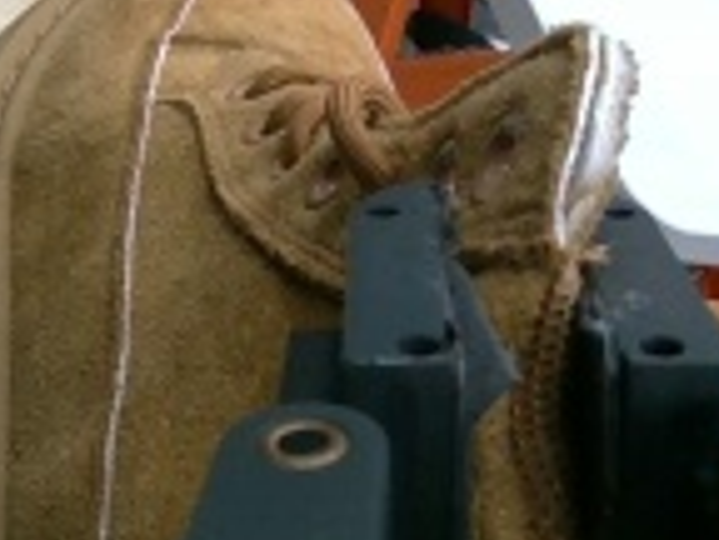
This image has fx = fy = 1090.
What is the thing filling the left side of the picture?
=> Tan suede-like material with a pale seam
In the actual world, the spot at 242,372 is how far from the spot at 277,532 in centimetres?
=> Around 7.6cm
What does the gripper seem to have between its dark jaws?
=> A stitched edge of brown suede-like material
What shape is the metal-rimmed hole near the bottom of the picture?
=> Round
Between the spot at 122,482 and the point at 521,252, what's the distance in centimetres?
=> Around 6.2cm
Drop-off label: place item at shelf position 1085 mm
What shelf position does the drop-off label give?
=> 1085 mm
